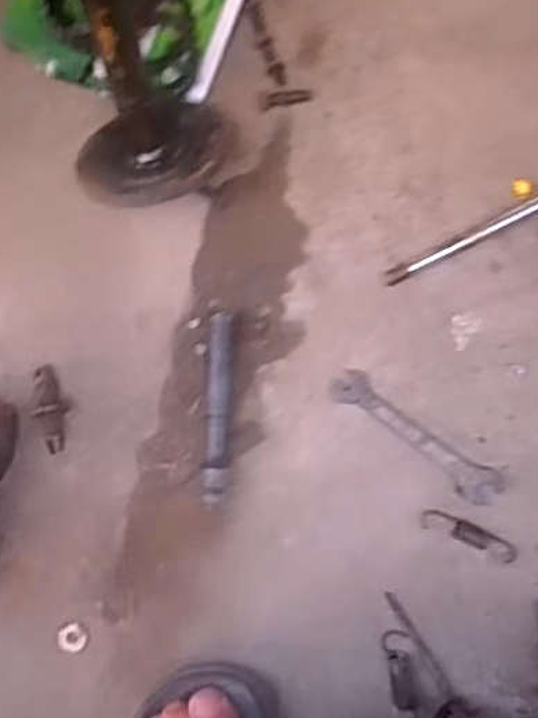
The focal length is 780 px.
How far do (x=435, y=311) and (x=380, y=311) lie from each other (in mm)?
38

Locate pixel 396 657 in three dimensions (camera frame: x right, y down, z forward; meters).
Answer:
(0.088, 0.206, 0.527)

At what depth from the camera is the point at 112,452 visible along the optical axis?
0.542m

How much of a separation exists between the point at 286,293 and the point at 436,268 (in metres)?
0.103

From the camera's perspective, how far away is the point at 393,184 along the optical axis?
547 mm

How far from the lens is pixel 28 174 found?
534mm

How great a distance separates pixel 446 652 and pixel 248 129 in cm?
38.6

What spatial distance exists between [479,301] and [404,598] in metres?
0.210

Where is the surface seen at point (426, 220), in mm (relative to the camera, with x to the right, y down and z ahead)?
(106, -93, 544)

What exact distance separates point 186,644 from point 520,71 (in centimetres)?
45.3

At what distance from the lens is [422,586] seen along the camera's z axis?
0.531 metres

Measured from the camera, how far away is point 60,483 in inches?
21.16

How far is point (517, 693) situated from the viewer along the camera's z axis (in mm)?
534

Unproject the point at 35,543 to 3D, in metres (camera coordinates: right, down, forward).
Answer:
(-0.167, 0.132, 0.537)

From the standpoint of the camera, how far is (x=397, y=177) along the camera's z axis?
1.798 feet

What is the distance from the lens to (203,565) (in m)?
0.540

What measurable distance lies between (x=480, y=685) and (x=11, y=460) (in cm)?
36.2

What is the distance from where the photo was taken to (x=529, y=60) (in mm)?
544
